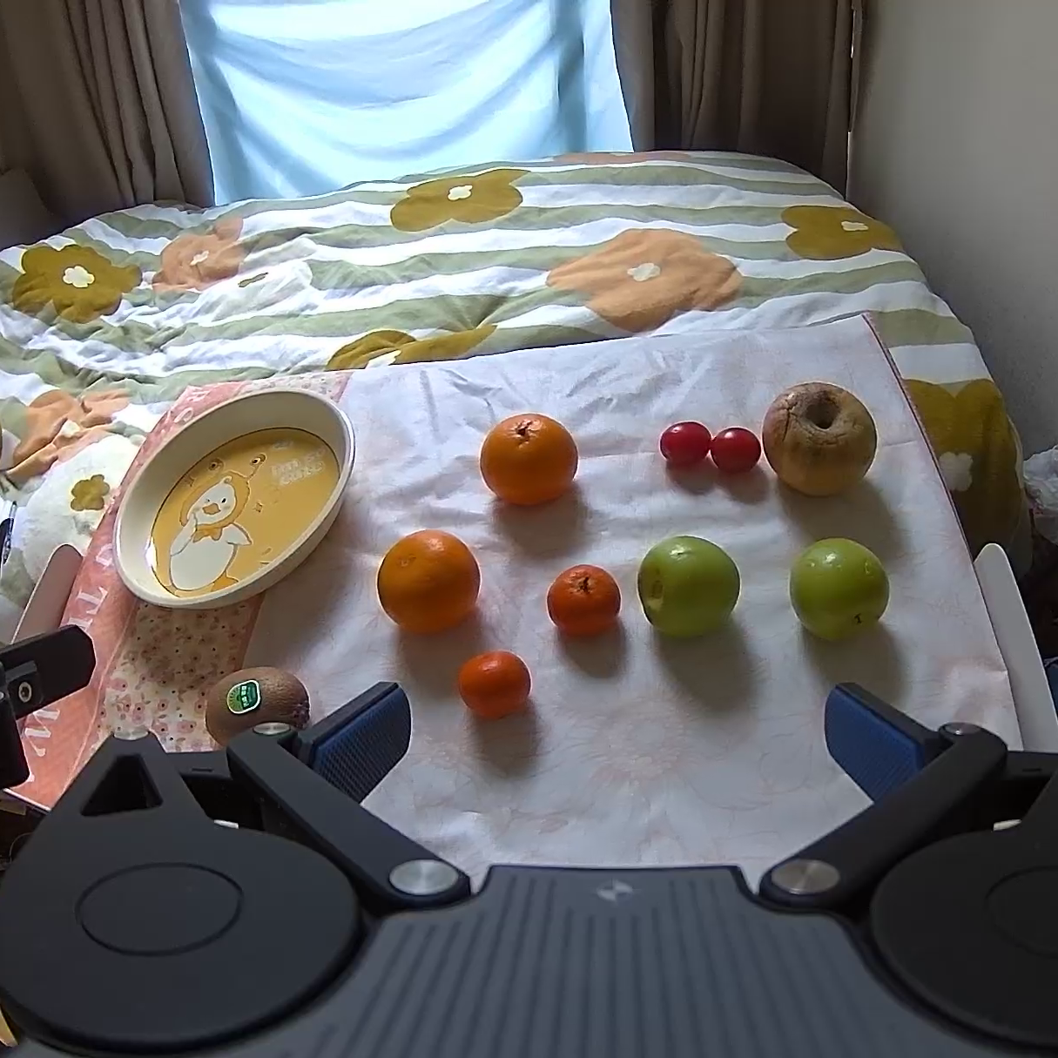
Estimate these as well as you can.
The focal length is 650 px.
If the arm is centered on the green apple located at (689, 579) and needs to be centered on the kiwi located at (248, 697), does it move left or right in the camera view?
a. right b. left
b
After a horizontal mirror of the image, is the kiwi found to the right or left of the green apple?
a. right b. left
a
